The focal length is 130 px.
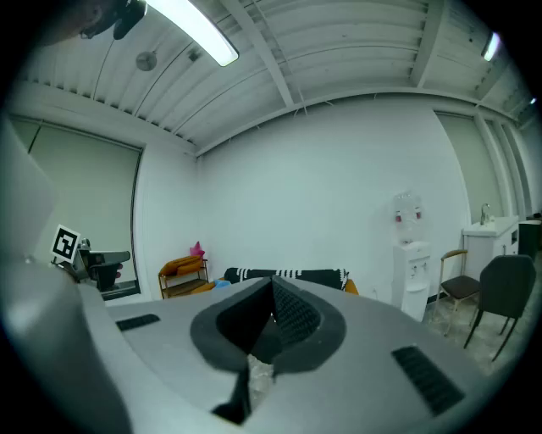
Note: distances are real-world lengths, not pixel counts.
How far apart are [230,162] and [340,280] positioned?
7.049ft

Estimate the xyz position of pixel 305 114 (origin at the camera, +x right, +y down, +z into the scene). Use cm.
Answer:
(47.6, -137.1, 143.1)

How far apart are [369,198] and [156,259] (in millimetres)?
2686

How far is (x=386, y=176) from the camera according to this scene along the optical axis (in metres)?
1.037

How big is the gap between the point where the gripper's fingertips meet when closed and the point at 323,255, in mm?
1365

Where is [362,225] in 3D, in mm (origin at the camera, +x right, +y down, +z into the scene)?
(943, 106, 1133)

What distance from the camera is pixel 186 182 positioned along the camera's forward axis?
1.967 meters

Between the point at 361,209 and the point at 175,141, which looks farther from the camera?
the point at 175,141

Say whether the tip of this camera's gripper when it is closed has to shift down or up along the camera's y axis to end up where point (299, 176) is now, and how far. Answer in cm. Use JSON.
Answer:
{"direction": "up", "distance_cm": 50.6}

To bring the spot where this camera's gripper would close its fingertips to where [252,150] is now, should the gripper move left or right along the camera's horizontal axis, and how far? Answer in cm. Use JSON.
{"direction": "left", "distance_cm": 24.4}

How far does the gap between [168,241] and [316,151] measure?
2.317 meters

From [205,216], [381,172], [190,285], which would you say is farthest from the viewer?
[205,216]

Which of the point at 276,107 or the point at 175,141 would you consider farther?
the point at 175,141

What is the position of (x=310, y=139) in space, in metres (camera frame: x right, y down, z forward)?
(0.494, -0.933, 1.398)

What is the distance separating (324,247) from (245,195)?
3.966 ft

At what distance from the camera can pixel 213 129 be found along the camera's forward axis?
1779 mm

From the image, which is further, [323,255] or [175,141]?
[175,141]

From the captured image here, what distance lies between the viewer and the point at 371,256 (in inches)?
42.24

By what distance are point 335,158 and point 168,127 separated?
2491 millimetres

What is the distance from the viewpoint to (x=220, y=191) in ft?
6.383

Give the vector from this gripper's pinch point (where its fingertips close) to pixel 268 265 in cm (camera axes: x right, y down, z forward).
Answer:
(-0.7, 57.5, 143.1)

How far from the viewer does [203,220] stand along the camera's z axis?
2087 mm

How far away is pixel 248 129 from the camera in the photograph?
1804 millimetres

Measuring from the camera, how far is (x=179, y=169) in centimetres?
186.7

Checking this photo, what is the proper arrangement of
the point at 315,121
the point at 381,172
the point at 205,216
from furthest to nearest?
the point at 205,216 → the point at 315,121 → the point at 381,172

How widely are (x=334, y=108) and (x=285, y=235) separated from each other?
176.8 cm

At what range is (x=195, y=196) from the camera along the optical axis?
6.874 feet
